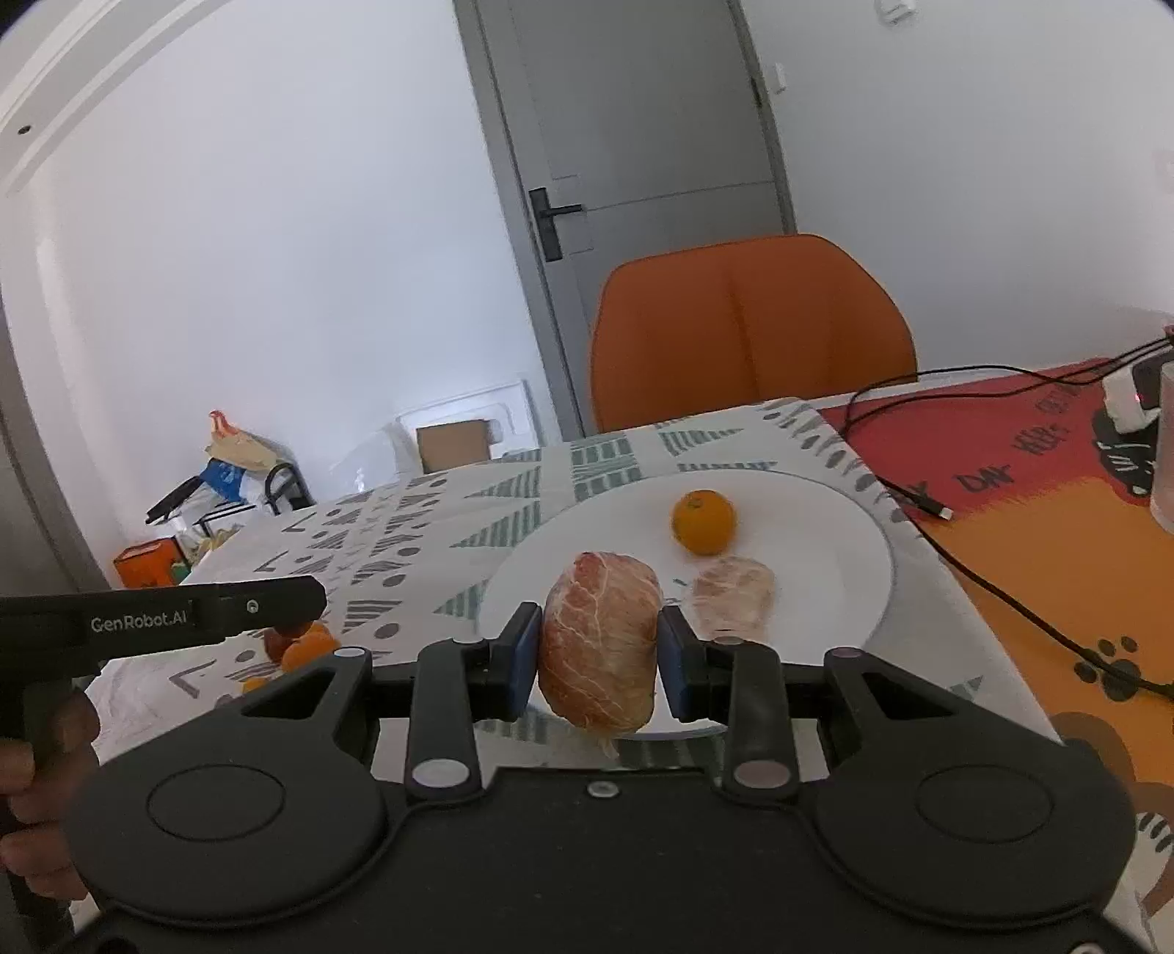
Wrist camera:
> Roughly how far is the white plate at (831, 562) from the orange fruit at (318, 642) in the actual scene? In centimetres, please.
28.7
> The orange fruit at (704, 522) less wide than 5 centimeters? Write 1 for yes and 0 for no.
1
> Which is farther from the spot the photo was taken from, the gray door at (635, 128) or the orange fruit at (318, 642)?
gray door
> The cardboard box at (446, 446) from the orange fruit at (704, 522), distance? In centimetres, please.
155.3
